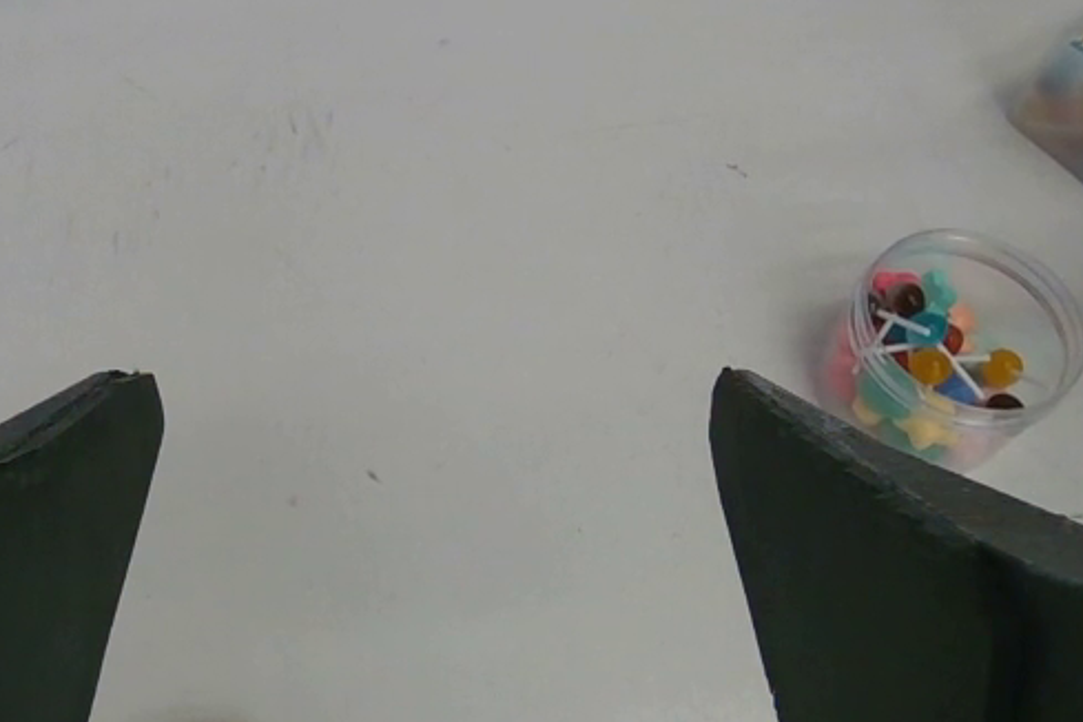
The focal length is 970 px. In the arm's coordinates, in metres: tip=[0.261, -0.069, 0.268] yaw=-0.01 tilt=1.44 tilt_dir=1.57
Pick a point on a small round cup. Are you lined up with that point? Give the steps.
Small round cup: pixel (955, 351)
Where the gripper would land if lowered straight down: (478, 680)
Error right in the picture ≈ 0.193 m
Error up in the picture ≈ 0.112 m
Picture right, in the arm's axes = (cos(yaw), sin(yaw)) = (cos(-0.01), sin(-0.01)) = (1.000, -0.010)
Picture up, in the arm's axes = (-sin(yaw), cos(yaw)) = (0.010, 1.000)
Move = error right × picture right + error up × picture up = 0.193 × (1.000, -0.010) + 0.112 × (0.010, 1.000) = (0.194, 0.110) m
New position = tip + move = (0.261, -0.069) + (0.194, 0.110) = (0.455, 0.041) m
Distance to move = √(0.194² + 0.110²) = 0.223 m
Lined up (within 0.02 m)? 0.223 ≥ 0.02, so no
